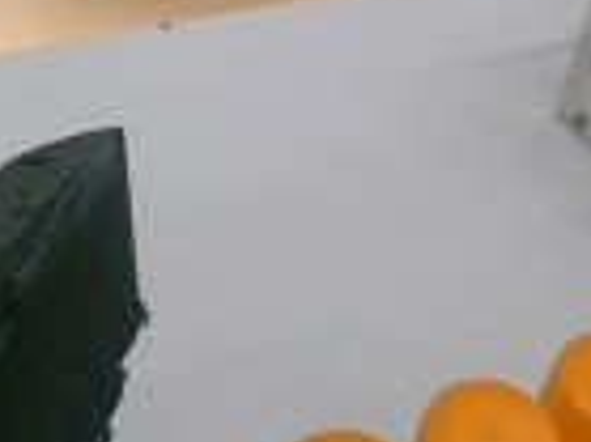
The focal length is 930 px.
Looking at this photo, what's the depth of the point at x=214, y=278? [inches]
12.6 in
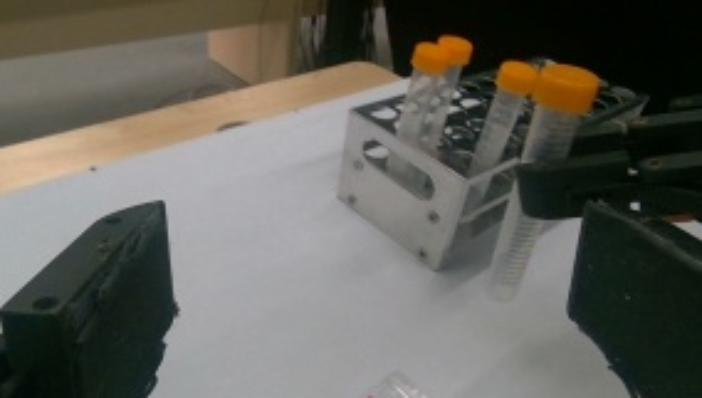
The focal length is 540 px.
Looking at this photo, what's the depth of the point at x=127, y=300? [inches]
3.0 in
